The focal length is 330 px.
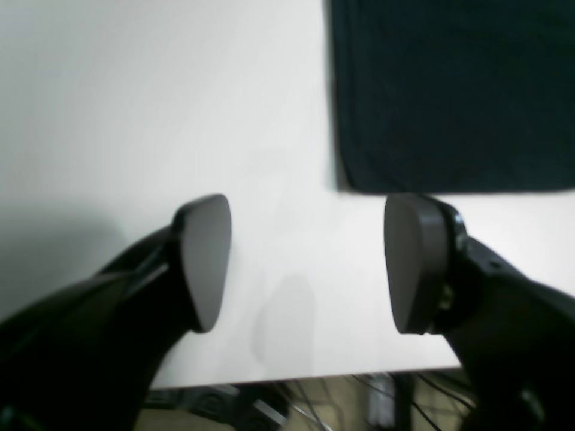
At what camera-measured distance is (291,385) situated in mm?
829

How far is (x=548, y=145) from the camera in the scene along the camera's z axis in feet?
0.64

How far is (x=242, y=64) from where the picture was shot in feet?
0.63

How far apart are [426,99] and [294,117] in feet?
0.27

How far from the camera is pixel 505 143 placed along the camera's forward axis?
0.632 ft

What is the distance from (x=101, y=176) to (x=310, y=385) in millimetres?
816

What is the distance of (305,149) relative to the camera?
0.599 ft

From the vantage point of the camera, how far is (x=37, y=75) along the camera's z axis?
0.597 feet

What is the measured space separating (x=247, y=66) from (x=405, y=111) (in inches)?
3.81

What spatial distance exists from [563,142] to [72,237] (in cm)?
29.0

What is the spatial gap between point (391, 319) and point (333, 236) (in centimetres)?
5.4

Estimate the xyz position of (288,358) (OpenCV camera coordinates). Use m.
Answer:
(0.001, 0.071, 0.160)

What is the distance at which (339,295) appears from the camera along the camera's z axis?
0.550ft

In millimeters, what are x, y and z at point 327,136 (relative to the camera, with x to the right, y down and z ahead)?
(23, -45, 185)

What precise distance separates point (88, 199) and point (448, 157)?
0.20 m

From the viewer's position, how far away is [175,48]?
0.626 ft

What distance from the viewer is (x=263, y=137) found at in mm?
183

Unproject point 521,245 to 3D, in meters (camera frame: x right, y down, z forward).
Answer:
(0.139, 0.018, 0.182)
